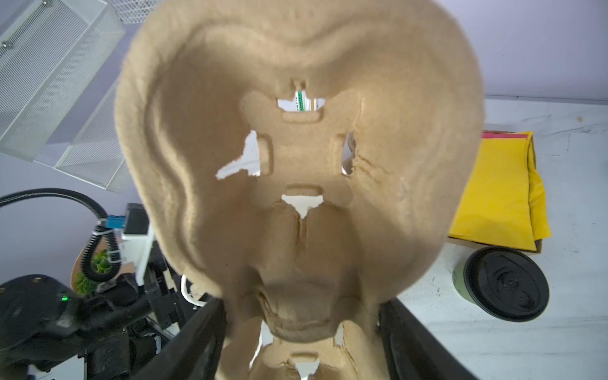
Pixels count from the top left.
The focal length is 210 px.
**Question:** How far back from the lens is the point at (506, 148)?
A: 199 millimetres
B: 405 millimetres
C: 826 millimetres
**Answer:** B

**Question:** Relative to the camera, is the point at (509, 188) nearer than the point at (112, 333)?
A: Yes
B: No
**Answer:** B

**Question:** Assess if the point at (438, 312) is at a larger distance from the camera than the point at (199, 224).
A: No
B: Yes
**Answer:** B

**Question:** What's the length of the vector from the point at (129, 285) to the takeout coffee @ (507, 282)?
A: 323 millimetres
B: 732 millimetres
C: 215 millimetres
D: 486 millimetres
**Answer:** D

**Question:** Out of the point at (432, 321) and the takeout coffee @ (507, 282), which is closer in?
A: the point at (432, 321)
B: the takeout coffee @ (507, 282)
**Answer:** B

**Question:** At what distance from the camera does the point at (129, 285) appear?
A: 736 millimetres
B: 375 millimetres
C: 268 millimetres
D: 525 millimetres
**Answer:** C

